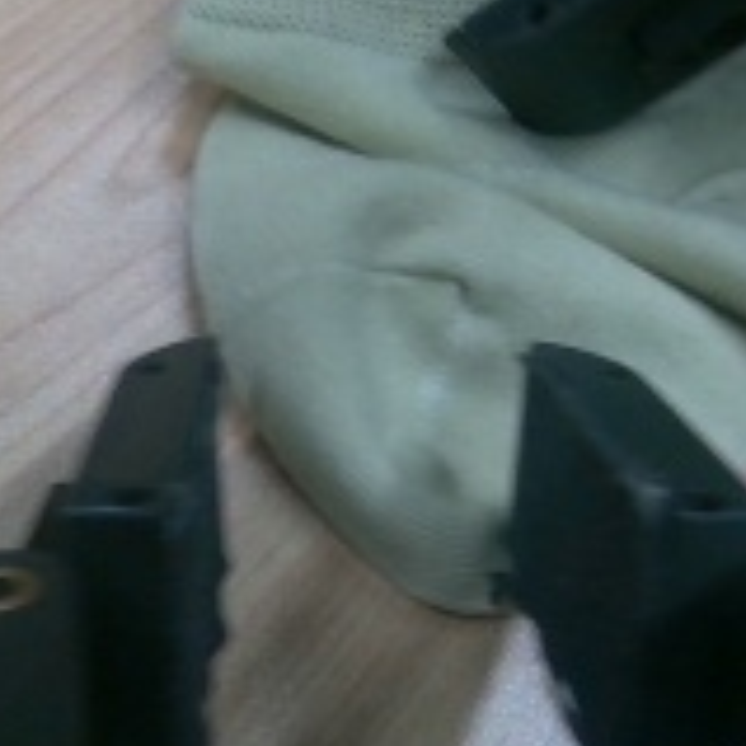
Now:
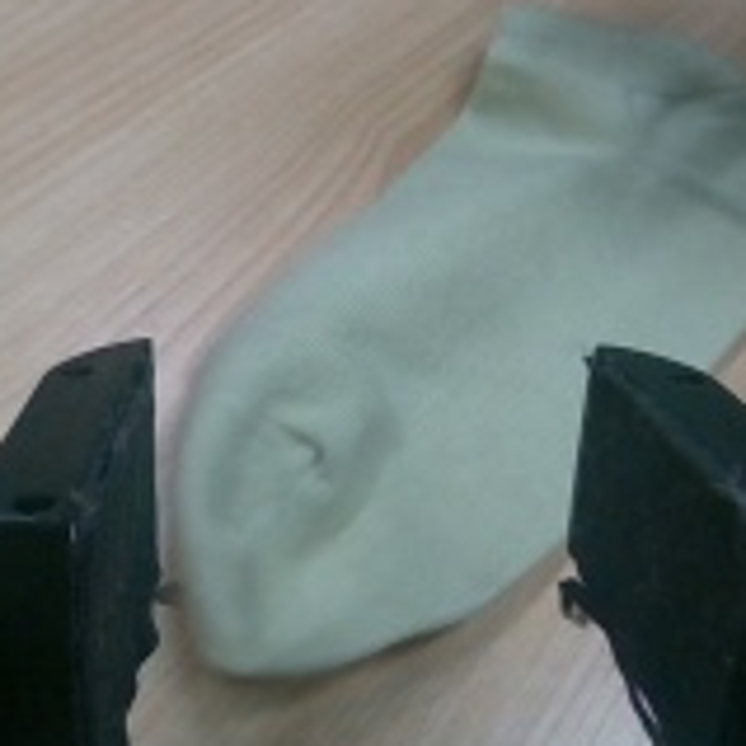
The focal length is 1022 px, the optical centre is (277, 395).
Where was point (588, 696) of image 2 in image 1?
hidden
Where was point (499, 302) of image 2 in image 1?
hidden
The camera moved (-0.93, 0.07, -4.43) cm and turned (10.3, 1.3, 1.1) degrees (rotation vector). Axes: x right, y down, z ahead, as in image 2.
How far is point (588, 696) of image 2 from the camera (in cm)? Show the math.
Match in image 1: hidden, so can't triangulate
Depth by eye ≈ 15.0 cm
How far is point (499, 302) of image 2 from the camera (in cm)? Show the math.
Match in image 1: hidden, so can't triangulate
Depth by eye ≈ 19.6 cm
